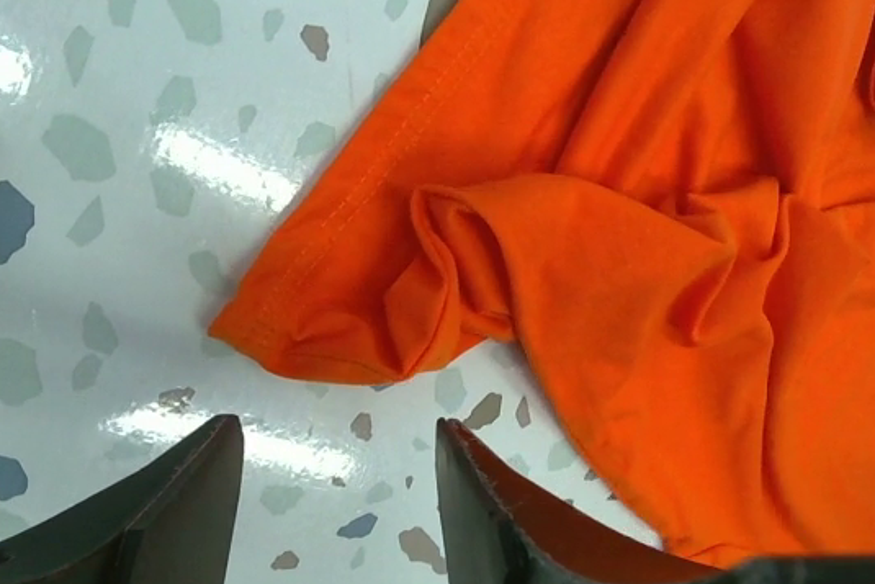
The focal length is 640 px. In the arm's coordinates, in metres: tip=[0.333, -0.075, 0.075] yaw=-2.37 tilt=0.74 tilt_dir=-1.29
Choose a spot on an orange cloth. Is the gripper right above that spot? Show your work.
Orange cloth: pixel (620, 172)
Going straight down, the gripper lands at: (266, 365)
Gap right in the image ≈ 0.136 m
Gap up in the image ≈ 0.063 m
Image right, in the arm's axes = (cos(yaw), sin(yaw)) = (cos(-2.37), sin(-2.37)) = (-0.717, -0.697)
Image up, in the arm's axes = (-sin(yaw), cos(yaw)) = (0.697, -0.717)
Move = gap right × image right + gap up × image up = 0.136 × (-0.717, -0.697) + 0.063 × (0.697, -0.717) = (-0.054, -0.140) m
Goal = tip + move = (0.333, -0.075) + (-0.054, -0.140) = (0.279, -0.215) m
Distance to move = √((-0.054)² + (-0.140)²) = 0.150 m
Lined up (within 0.02 m)? 0.150 ≥ 0.02, so no
